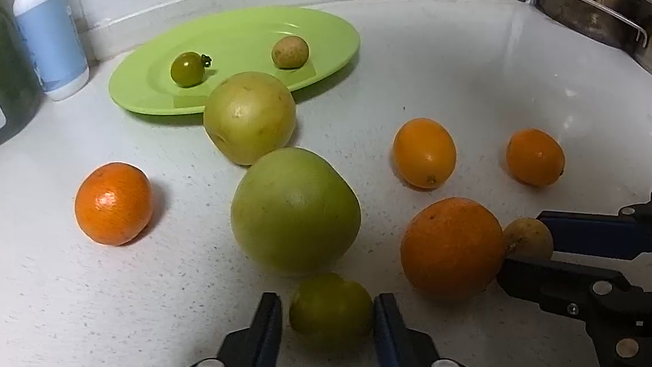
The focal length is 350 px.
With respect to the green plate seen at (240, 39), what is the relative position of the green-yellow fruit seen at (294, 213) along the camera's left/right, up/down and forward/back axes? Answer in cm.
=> right: 7.6 centimetres, then down: 17.5 centimetres, then back: 19.7 centimetres
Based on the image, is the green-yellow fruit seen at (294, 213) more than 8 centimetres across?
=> no
